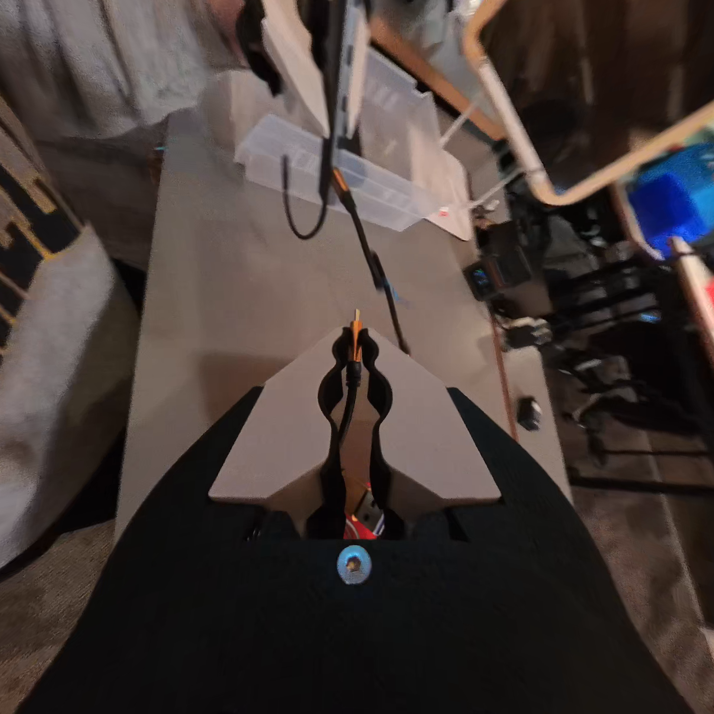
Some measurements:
Q: Compute the depth of the spot at <513, 481> in camera coordinates. Roughly is fine. Reply in plain English.
A: The depth of the spot at <513, 481> is 3 inches.
Q: how far the spot at <72, 99> from the spot at <364, 340>
Roughly is fine. Reply in plain English.
A: A string stretched from the spot at <72, 99> to the spot at <364, 340> would measure 14 inches.
Q: Range to the spot at <512, 228>? Roughly is fine. Reply in plain English.
A: The estimated depth of the spot at <512, 228> from the camera is 28 inches.
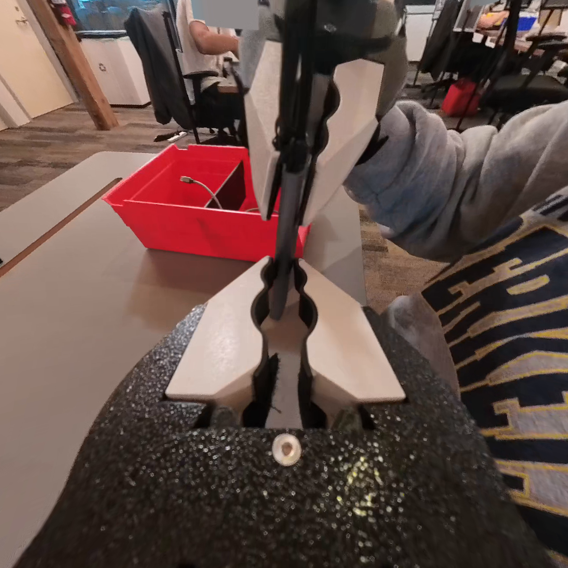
Q: Compute the depth of the spot at <83, 138> in camera coordinates. Roughly is fine. Reply in plain English.
A: The depth of the spot at <83, 138> is 110 inches.
Q: how far the spot at <17, 47> from the spot at <327, 308>
Roughly is fine. Reply in plain English.
A: A string stretched from the spot at <17, 47> to the spot at <327, 308> would measure 215 inches.
Q: Range to the spot at <567, 393>? Roughly is fine. Reply in plain English.
A: The estimated depth of the spot at <567, 393> from the camera is 6 inches.
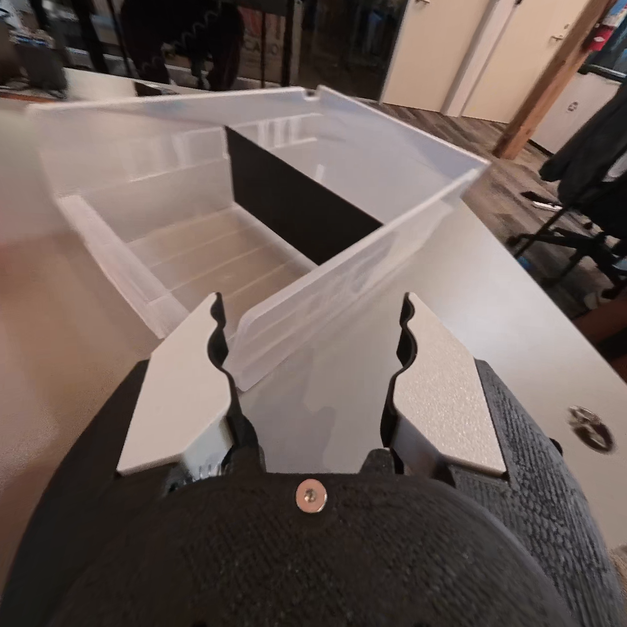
Q: Compute the depth of the spot at <550, 71> in camera coordinates. Roughly is fine. Reply in plain English.
A: The depth of the spot at <550, 71> is 94 inches.
Q: how far the spot at <555, 203> from the spot at <152, 442>
Roughly is fine. Reply in plain English.
A: A string stretched from the spot at <555, 203> to the spot at <152, 442> would measure 128 inches.
Q: Range to the spot at <204, 225>? Roughly is fine. Reply in plain English.
A: The estimated depth of the spot at <204, 225> from the camera is 11 inches.
